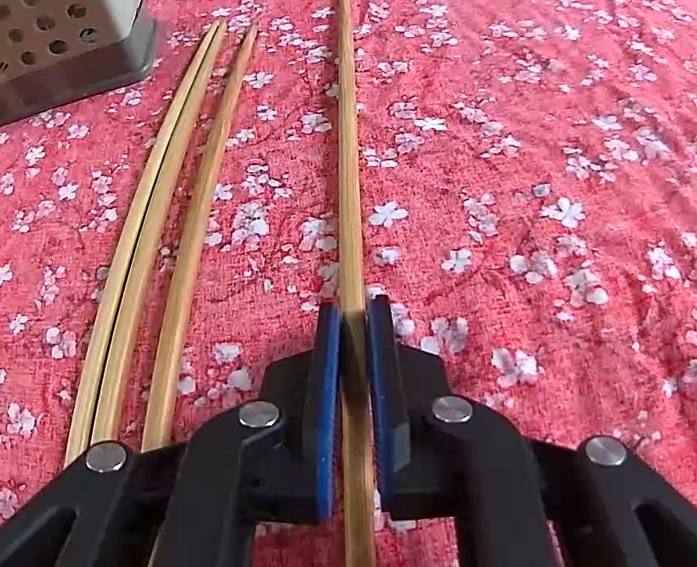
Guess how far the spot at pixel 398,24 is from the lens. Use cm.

The spot at pixel 398,24 sits about 21.2 centimeters away.

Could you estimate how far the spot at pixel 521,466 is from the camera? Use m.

Depth: 0.070 meters.

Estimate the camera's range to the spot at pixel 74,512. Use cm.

6.1 centimeters from the camera.

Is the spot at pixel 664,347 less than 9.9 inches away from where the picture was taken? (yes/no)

yes

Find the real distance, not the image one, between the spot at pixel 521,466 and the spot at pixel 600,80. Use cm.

I get 17.5 centimeters.

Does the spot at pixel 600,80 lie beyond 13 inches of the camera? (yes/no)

no

